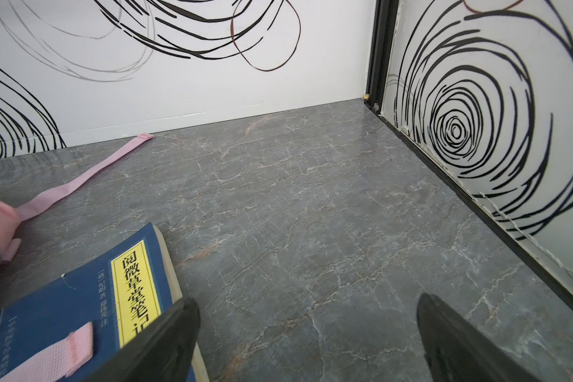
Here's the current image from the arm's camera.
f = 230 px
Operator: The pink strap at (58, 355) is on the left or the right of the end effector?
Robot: left
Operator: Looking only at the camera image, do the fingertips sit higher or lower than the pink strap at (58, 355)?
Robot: higher
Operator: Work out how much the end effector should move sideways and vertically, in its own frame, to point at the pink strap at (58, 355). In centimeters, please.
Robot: left by 17.6, down by 9.3
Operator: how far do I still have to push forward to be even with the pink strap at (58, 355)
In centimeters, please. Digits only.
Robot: 3.1
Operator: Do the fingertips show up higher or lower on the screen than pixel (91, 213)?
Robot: lower
